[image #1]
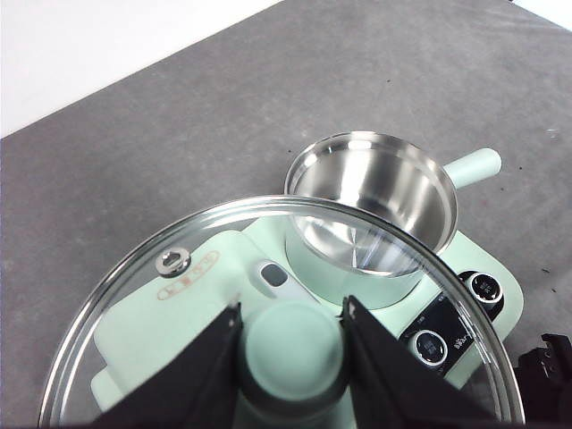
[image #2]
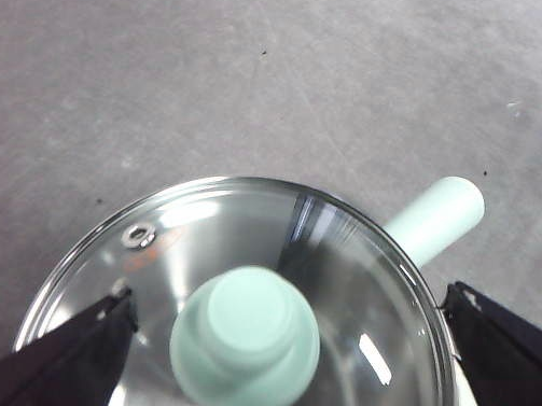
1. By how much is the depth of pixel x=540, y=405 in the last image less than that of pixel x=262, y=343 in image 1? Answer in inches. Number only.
0.8
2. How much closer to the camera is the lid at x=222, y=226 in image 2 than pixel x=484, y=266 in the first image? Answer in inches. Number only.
8.1
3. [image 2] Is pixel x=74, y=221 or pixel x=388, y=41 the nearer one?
pixel x=74, y=221
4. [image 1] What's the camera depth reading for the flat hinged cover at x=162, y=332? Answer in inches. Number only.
5.8
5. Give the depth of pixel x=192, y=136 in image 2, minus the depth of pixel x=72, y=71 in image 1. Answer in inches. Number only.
-6.4
